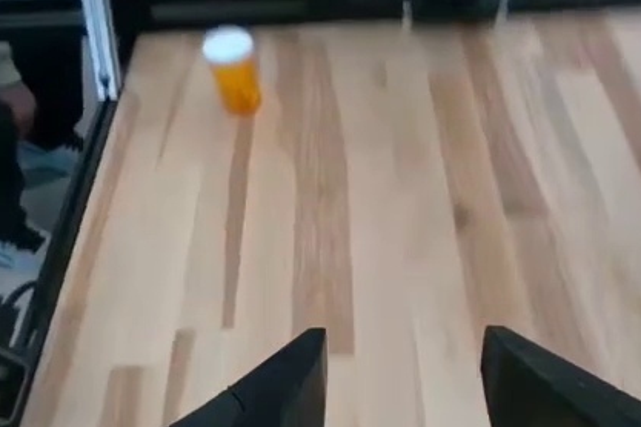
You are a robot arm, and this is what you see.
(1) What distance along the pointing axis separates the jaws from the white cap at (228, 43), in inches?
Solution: 15.5 inches
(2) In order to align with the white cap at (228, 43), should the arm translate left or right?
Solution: left
